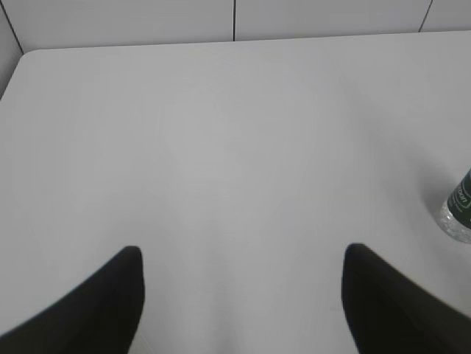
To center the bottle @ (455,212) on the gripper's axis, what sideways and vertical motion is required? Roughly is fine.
243mm to the right, then 121mm down

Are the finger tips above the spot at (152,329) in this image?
yes

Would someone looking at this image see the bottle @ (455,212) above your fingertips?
yes

